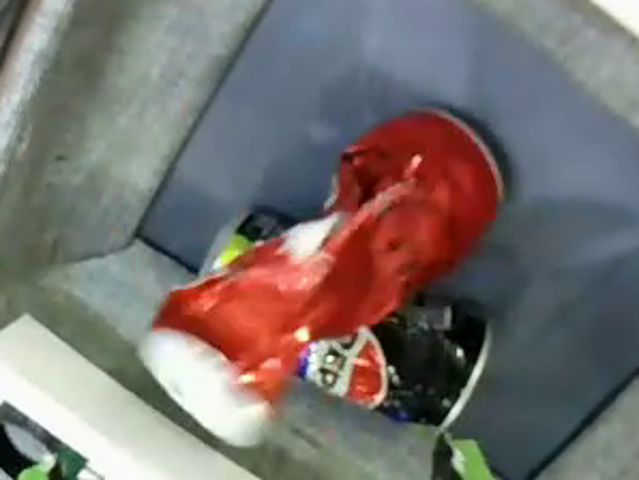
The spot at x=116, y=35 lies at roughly 0.270 meters from the camera.
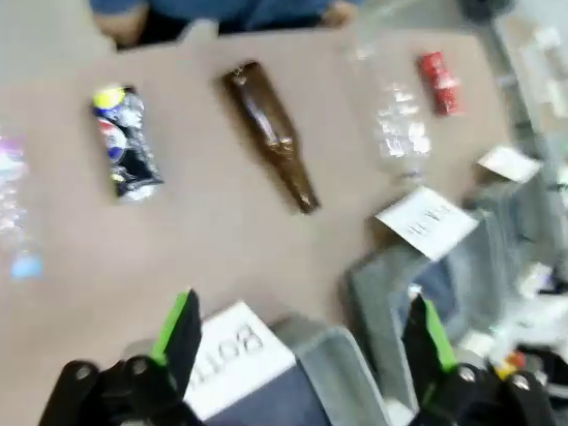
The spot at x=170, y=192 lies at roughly 0.403 meters from the camera.
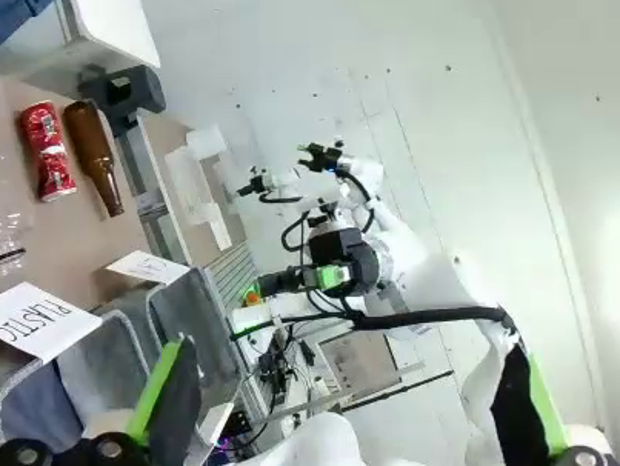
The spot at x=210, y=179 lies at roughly 2.644 meters from the camera.
